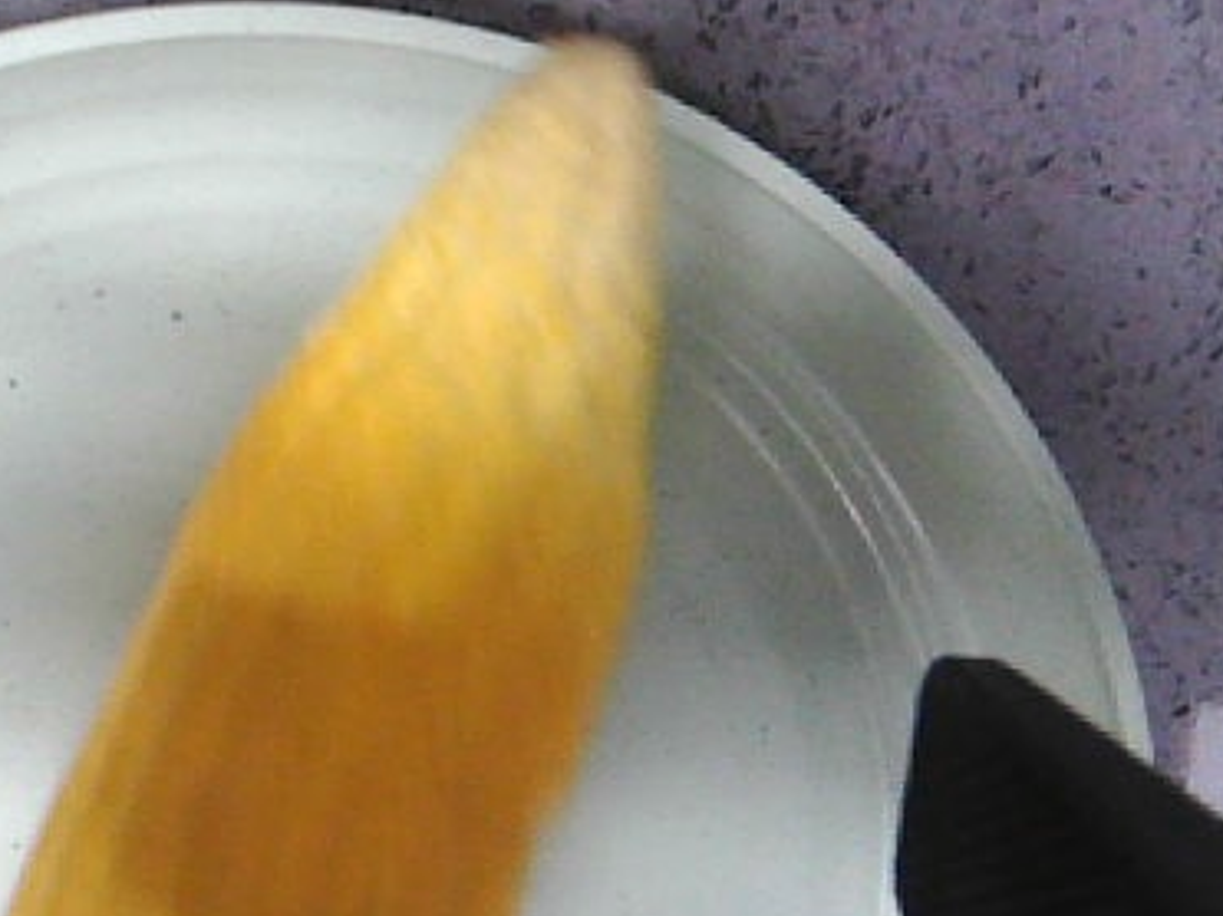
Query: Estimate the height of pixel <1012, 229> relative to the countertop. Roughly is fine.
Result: 0 in.
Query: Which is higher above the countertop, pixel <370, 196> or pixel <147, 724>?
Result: Pixel <147, 724>.
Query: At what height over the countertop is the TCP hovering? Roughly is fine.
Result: 3 in.
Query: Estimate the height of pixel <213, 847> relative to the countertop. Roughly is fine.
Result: 2 in.
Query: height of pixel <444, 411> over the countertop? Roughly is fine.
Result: 2 in.
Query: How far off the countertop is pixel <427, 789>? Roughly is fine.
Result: 2 in.
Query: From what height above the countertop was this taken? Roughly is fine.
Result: 7 in.
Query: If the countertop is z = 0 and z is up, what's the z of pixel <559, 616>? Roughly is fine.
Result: 2 in.
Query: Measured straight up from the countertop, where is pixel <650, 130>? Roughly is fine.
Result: 1 in.
